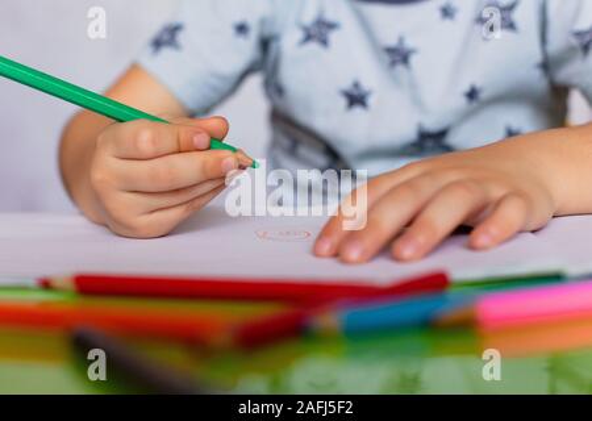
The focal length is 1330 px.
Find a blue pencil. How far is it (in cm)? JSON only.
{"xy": [386, 315], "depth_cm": 50.6}
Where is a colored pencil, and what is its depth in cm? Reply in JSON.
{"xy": [244, 288], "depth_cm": 52.2}
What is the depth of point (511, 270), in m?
0.545
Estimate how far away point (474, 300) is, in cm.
51.8
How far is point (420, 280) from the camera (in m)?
0.530
